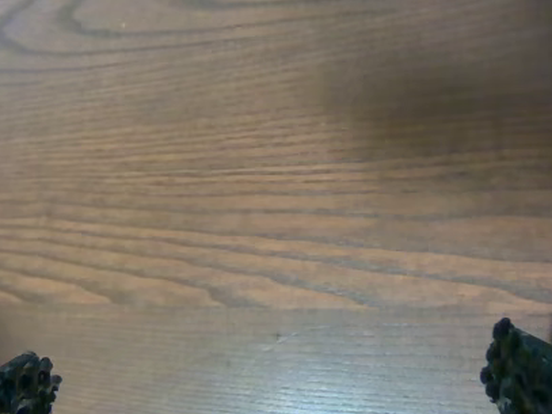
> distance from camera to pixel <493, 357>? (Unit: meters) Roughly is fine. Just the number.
0.09
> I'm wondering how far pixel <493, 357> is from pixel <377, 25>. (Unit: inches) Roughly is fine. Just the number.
10
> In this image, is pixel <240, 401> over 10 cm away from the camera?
yep
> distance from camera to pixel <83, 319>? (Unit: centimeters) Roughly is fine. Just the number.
32
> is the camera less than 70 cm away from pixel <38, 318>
yep
